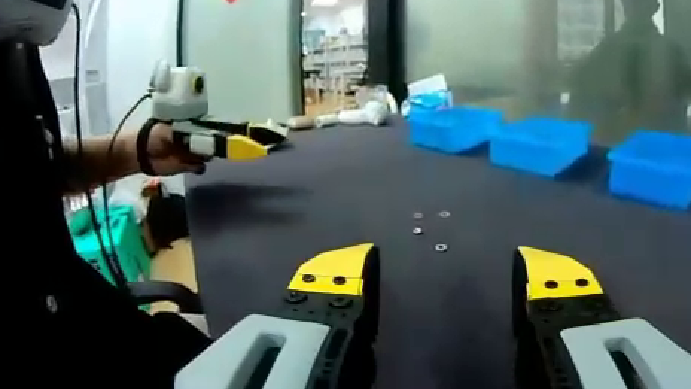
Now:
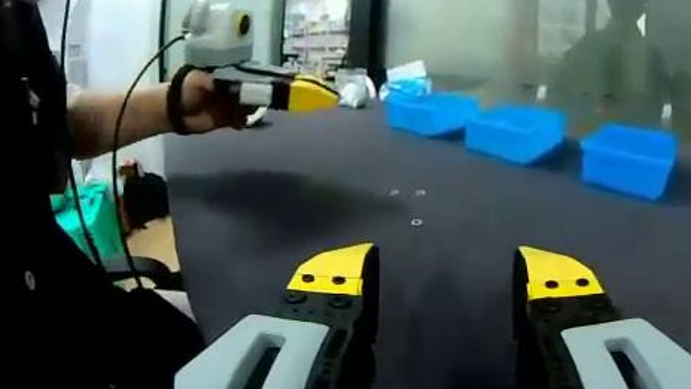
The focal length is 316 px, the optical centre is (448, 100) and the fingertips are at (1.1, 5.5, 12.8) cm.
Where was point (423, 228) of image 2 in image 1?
[447, 252]
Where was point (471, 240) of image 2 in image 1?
[492, 260]
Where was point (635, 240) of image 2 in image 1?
[665, 254]
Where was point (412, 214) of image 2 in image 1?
[437, 238]
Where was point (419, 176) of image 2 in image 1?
[442, 194]
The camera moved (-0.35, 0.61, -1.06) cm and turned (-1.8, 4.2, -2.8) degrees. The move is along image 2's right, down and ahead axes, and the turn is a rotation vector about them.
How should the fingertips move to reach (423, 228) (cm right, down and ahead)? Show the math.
In image 1: (447, 252)
Lens distortion: too large to triangulate
Depth: about 25.6 cm
Right of the camera: about -2.1 cm
Down from the camera: about 11.0 cm
From the fingertips = (right, down, depth) - fingertips = (-2.1, 11.0, 25.6) - (1.1, 5.5, 12.8) = (-3.2, 5.5, 12.8) cm
Would closing now pinch that exact spot? no
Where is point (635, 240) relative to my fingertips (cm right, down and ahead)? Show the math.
In image 1: (665, 254)
Lens distortion: too large to triangulate
Depth: about 22.7 cm
Right of the camera: about 16.8 cm
Down from the camera: about 12.6 cm
From the fingertips = (right, down, depth) - fingertips = (16.8, 12.6, 22.7) - (1.1, 5.5, 12.8) = (15.7, 7.1, 9.9) cm
Would closing now pinch that exact spot? no
